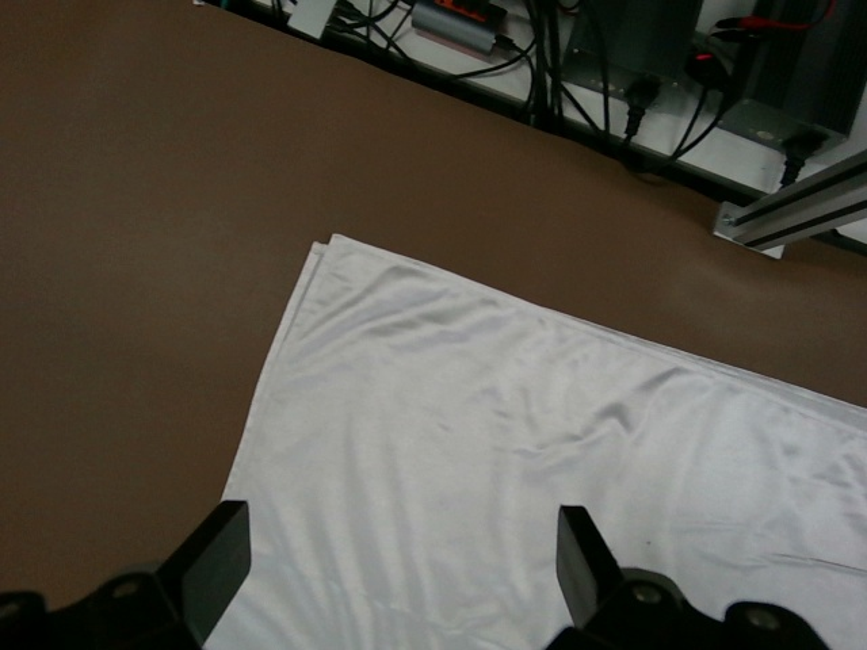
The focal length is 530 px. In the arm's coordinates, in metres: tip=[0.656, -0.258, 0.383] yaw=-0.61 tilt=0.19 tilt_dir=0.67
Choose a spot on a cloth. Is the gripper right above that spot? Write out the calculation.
Cloth: at (431, 409)
Where the gripper would land: (409, 425)
Gap right in the picture ≈ 0.024 m
Gap up in the picture ≈ 0.017 m
Picture right, in the arm's axes = (cos(yaw), sin(yaw)) = (cos(-0.61), sin(-0.61)) = (0.820, -0.573)
Picture up, in the arm's axes = (-sin(yaw), cos(yaw)) = (0.573, 0.820)
Move = gap right × picture right + gap up × picture up = 0.024 × (0.820, -0.573) + 0.017 × (0.573, 0.820) = (0.029, 0.000) m
Goal = tip + move = (0.656, -0.258) + (0.029, 0.000) = (0.685, -0.258) m
Length of the move = √(0.029² + 0.000²) = 0.029 m
Lined up (within 0.02 m)? 0.029 ≥ 0.02, so no
